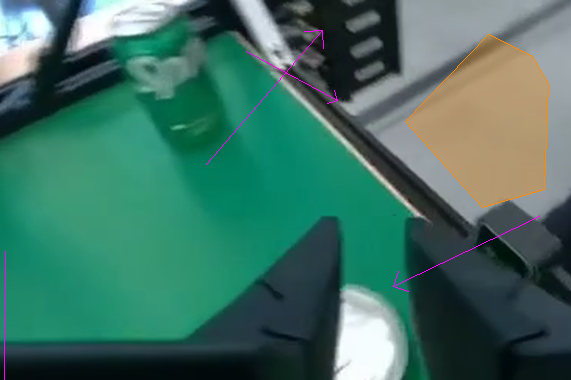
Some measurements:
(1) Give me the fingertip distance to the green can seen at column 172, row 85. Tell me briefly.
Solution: approx 35.4 cm
